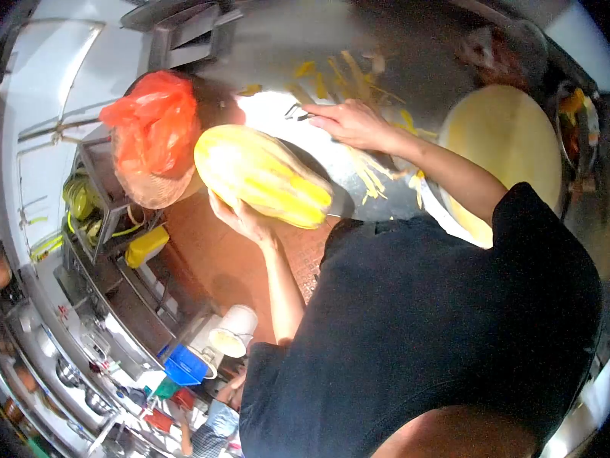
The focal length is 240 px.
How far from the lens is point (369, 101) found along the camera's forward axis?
0.466 m

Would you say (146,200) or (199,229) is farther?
(199,229)

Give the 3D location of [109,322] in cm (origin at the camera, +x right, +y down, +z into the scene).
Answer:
(-232.6, 112.6, 190.6)

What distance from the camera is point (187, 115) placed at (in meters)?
0.410

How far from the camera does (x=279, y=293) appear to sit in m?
0.461

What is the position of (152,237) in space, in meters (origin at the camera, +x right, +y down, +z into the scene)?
(-1.297, 0.071, 1.696)

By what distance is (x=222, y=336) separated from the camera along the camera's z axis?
160.1 cm

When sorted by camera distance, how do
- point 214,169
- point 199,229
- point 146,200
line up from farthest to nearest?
point 199,229, point 146,200, point 214,169

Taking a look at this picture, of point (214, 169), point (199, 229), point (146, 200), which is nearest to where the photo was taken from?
point (214, 169)

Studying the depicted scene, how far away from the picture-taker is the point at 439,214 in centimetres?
51.9

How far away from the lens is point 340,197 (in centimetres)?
58.0

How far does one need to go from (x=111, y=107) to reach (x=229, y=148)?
463 millimetres

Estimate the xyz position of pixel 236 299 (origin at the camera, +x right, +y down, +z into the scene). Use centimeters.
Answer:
(-57.1, 58.8, 183.9)

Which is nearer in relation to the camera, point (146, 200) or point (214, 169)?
point (214, 169)

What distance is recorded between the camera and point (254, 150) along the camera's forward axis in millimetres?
406

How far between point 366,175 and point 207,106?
0.465m

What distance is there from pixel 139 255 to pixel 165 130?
173.9 centimetres

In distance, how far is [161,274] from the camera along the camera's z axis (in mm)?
2179

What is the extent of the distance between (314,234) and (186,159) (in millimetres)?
1167

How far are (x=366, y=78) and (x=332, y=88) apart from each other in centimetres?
8.4

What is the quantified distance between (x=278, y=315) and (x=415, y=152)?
39.8 centimetres

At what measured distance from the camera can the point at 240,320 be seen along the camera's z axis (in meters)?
1.630
